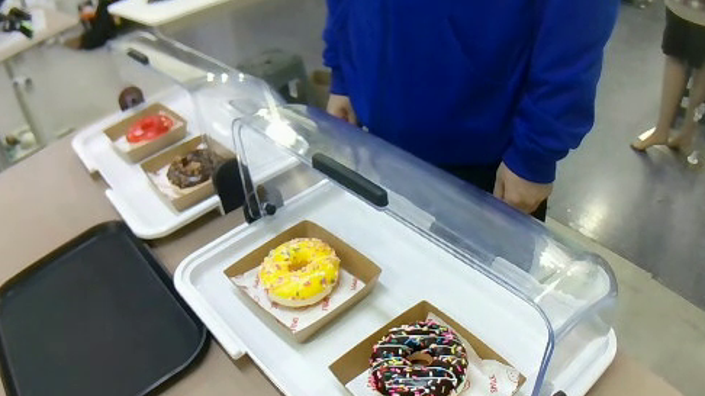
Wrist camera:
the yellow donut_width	3.6 inches.
